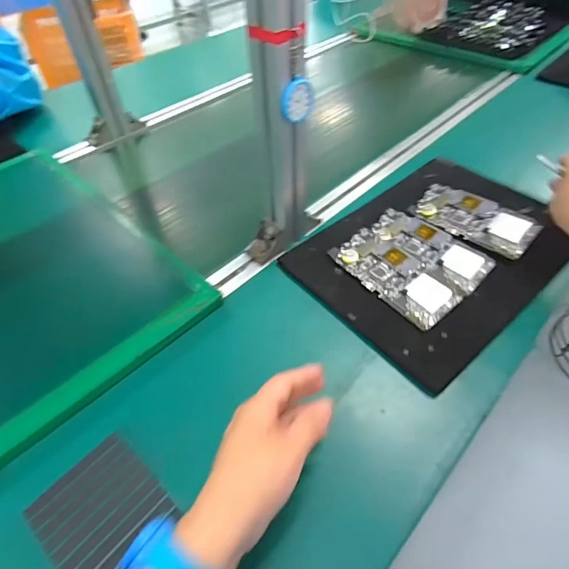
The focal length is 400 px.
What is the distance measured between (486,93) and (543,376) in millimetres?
830

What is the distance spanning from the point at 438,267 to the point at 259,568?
1.205ft

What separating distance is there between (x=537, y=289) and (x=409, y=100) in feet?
2.472

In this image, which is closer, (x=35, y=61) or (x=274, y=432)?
(x=274, y=432)

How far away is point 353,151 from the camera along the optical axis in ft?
3.952

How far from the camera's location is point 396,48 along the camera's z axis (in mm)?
1022

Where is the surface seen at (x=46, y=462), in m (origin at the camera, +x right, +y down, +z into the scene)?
(-0.224, 0.168, 0.375)

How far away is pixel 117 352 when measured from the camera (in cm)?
43.3

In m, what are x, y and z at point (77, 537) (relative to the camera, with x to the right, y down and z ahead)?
(-0.172, 0.210, 0.330)

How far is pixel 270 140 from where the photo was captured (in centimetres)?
42.8

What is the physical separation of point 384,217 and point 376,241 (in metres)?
0.056

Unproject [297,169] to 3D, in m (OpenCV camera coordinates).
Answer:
(0.015, -0.134, 0.465)

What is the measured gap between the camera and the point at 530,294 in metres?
0.469

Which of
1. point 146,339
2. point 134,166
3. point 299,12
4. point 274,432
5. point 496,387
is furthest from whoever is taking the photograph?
point 134,166

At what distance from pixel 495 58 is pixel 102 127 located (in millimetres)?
842

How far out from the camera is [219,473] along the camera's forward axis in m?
0.260

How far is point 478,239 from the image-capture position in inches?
20.10

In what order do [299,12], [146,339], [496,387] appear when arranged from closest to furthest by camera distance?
[299,12] < [496,387] < [146,339]

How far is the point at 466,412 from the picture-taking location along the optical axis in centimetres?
38.0

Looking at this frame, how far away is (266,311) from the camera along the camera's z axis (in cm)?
46.6

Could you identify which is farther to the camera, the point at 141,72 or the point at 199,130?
the point at 141,72

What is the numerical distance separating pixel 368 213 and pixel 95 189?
0.488 metres

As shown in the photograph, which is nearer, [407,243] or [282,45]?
[282,45]
